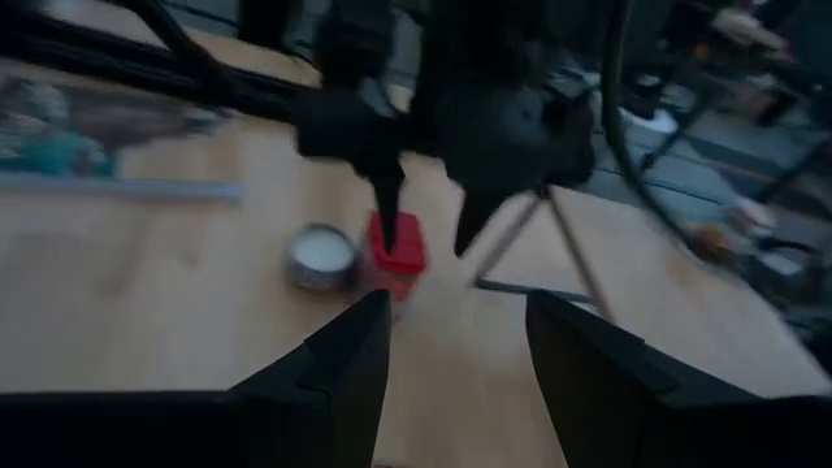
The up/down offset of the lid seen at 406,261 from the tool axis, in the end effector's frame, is 82 mm down.
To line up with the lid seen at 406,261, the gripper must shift left.
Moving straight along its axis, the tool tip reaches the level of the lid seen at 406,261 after 211 mm.
